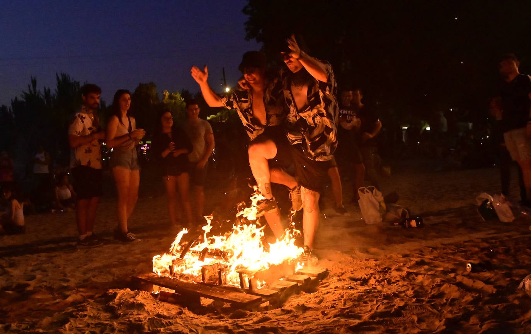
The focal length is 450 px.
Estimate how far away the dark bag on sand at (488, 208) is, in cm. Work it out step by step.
Edges: (484, 199), (494, 220)
Real span ≈ 30.3 cm
Apparent span = √((494 − 484)² + (220 − 199)²) = 23 px
Distance = focal length × real span / apparent span = 450 × 30.3 / 23 = 592.8 cm
